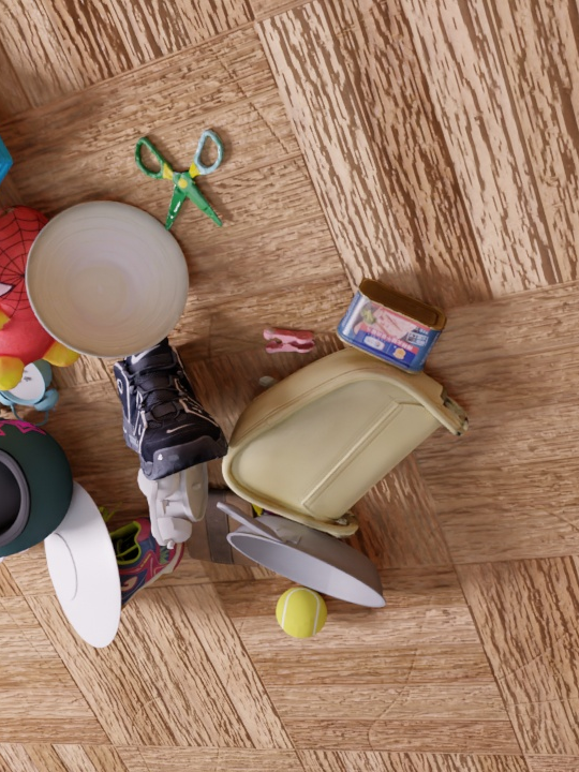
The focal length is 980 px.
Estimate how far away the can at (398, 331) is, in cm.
101.1
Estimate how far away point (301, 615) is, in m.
1.240
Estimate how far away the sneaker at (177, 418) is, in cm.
108.4
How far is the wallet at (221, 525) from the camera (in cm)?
127.1
